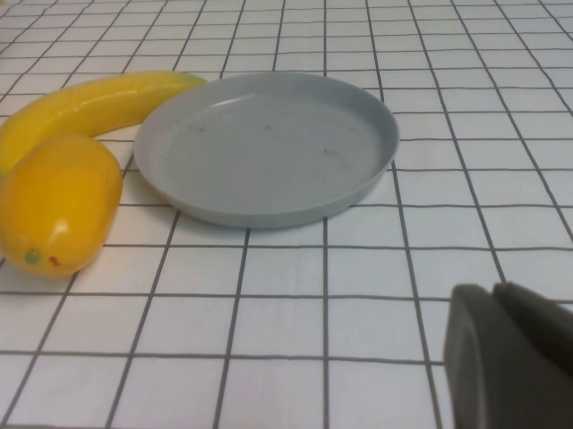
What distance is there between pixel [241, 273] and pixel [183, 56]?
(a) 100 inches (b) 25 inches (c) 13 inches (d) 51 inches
(c)
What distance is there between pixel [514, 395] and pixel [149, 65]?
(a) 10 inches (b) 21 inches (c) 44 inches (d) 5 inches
(b)
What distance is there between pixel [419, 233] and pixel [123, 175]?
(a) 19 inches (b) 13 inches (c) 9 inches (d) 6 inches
(c)
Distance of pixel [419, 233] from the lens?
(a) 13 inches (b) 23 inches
(a)
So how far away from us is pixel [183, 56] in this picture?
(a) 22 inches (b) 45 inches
(a)
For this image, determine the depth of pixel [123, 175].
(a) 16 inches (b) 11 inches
(a)
